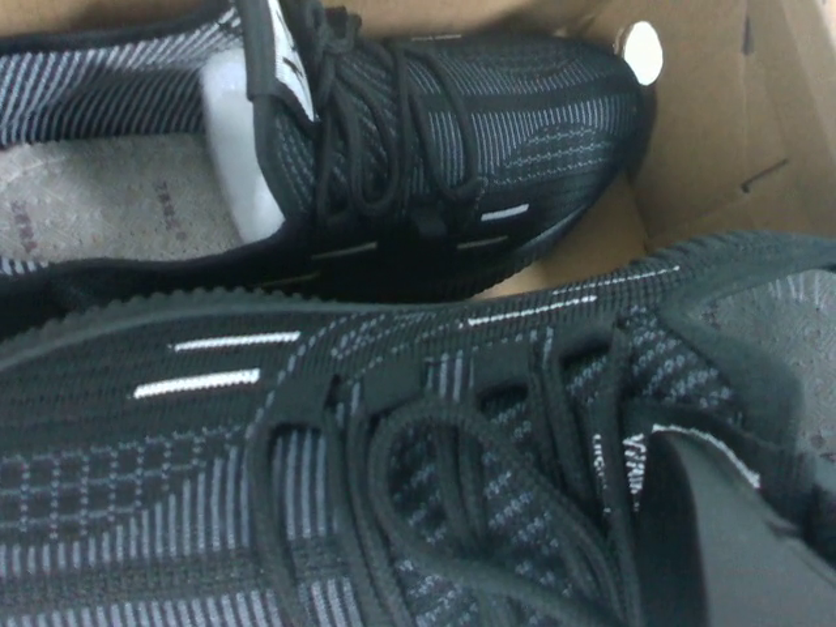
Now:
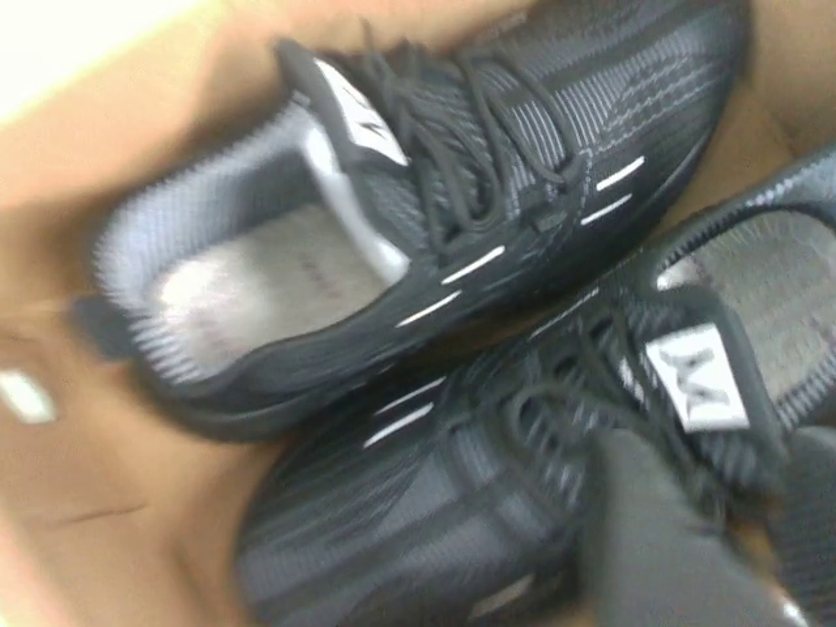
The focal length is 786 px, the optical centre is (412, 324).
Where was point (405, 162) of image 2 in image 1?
[314, 120]
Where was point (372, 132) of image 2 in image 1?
[295, 75]
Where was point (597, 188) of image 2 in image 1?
[481, 218]
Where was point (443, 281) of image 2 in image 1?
[310, 256]
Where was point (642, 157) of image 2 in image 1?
[526, 205]
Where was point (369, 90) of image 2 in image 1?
[299, 36]
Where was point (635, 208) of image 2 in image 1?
[507, 250]
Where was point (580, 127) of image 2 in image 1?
[484, 154]
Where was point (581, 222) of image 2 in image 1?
[457, 246]
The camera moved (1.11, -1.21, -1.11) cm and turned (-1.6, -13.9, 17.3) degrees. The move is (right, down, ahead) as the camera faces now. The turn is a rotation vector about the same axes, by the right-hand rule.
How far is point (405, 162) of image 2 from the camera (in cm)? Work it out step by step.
Match in image 1: (314, 120)
Lens distortion: small
Corrected for the turn = (314, 120) rotated by (1.6, 13.9, -17.3) degrees = (443, 109)
Shift in y = 109 − 162 = -53 px
Pixels from centre = 109 − 324 = -215 px
Depth = (focal length × move down − pixels from centre × move ahead) ÷ shift = (786 × (-1.21) − (-215) × (-1.11)) ÷ (-53) = (-951.06 − 238.65) ÷ (-53) = -1189.71 ÷ (-53) = 22.4 cm
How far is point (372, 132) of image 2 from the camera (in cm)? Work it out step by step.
Match in image 1: (295, 75)
Lens distortion: small
Corrected for the turn = (295, 75) rotated by (1.6, 13.9, -17.3) degrees = (412, 73)
Shift in y = 73 − 132 = -59 px
Pixels from centre = 73 − 324 = -251 px
Depth = (focal length × move down − pixels from centre × move ahead) ÷ shift = (786 × (-1.21) − (-251) × (-1.11)) ÷ (-59) = (-951.06 − 278.61) ÷ (-59) = -1229.67 ÷ (-59) = 20.8 cm
